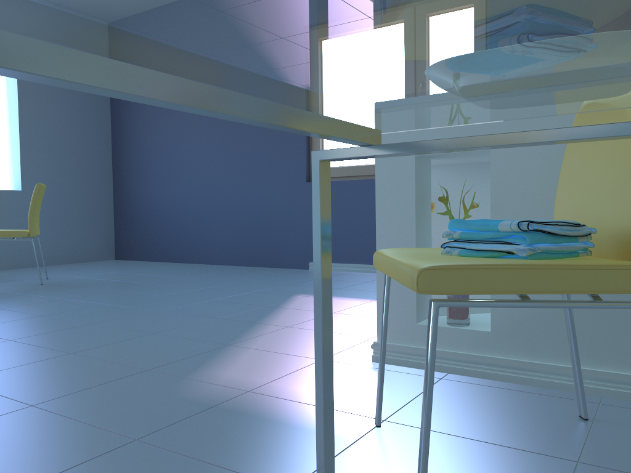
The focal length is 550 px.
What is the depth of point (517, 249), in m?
0.965
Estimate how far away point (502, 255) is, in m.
0.971
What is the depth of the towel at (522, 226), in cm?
97.7
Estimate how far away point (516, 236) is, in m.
0.966
